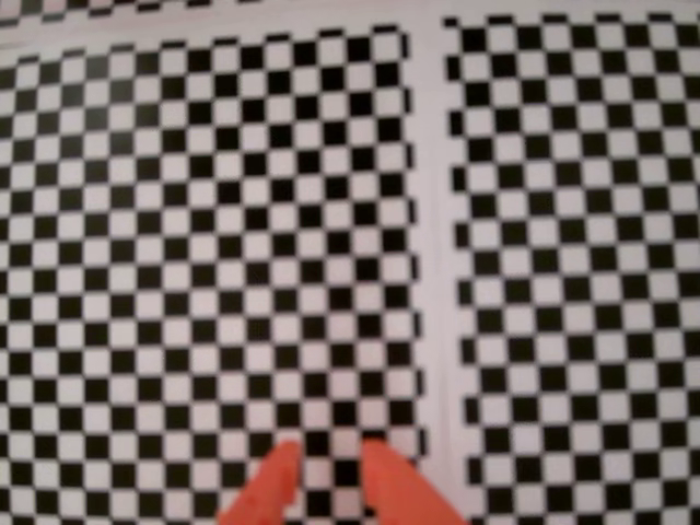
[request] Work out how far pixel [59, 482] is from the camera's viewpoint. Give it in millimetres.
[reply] 86
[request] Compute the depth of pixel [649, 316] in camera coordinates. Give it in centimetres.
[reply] 8.4
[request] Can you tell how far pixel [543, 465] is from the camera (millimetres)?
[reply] 83
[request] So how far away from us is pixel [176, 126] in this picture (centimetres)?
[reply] 9.0
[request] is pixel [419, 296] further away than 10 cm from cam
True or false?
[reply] false
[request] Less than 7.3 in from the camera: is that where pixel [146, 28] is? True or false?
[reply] true
